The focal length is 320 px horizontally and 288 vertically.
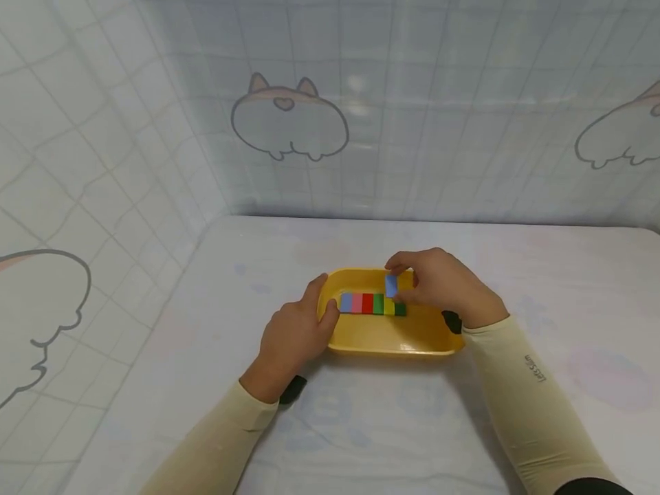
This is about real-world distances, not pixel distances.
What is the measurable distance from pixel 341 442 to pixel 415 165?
516mm

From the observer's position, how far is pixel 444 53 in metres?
0.435

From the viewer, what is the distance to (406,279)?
0.531 meters

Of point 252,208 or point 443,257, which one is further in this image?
point 252,208

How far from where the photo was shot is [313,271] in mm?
673

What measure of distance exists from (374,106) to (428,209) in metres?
0.277

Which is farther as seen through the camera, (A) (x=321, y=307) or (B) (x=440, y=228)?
(B) (x=440, y=228)

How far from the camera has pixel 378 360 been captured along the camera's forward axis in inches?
20.11

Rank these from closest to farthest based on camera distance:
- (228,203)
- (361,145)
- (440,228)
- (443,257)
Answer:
(443,257) < (361,145) < (440,228) < (228,203)

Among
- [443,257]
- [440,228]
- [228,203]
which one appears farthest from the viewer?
[228,203]

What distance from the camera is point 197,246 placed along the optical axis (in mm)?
716

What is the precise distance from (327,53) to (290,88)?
8.3 cm

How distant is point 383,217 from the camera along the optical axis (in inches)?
28.45

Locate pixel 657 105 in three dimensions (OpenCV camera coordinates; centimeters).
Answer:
(51.8, -25.0, 45.5)

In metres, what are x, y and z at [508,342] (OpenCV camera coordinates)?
(0.220, 0.130, 0.372)

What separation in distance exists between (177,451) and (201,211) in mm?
500

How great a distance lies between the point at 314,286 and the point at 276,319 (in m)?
0.081

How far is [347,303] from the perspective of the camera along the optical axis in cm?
57.5

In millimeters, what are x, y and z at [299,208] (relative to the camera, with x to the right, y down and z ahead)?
(-69, -98, 739)

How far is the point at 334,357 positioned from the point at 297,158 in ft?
1.341

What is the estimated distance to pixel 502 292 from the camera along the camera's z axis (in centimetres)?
56.7

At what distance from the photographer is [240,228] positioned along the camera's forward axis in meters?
0.765

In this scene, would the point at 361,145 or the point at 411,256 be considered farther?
the point at 361,145
